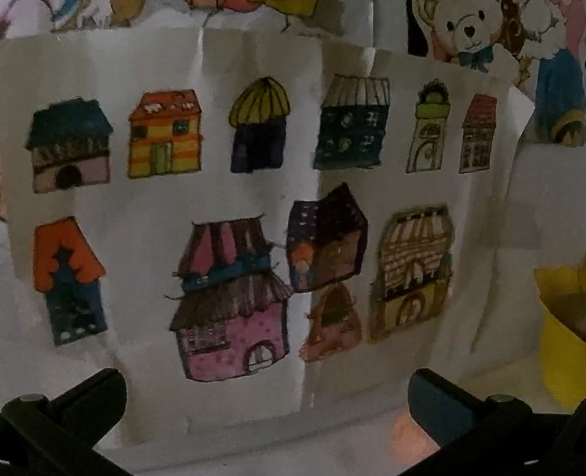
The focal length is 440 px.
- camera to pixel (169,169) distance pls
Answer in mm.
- About 234 mm
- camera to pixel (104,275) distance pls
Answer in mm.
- About 240 mm
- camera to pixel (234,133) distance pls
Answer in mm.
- About 238 mm
